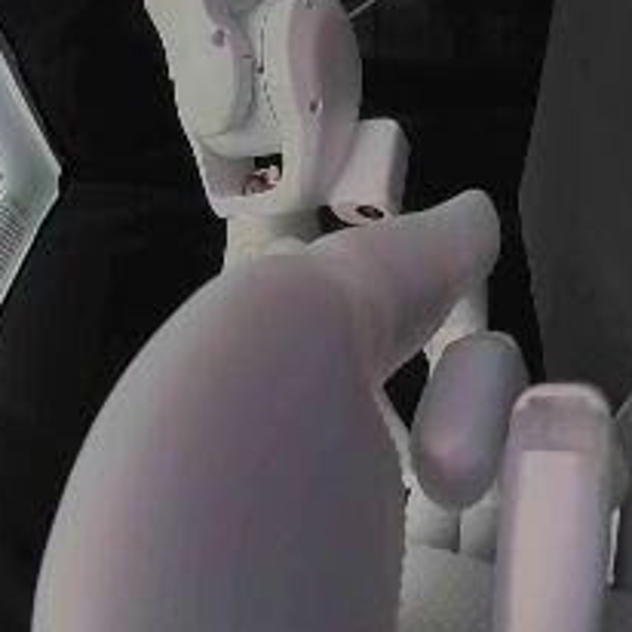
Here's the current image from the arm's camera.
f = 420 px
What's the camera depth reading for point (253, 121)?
18.7 cm
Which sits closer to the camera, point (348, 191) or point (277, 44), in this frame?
Point (277, 44)
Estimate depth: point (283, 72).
16.4 cm
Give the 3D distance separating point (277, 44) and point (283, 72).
1.0 cm
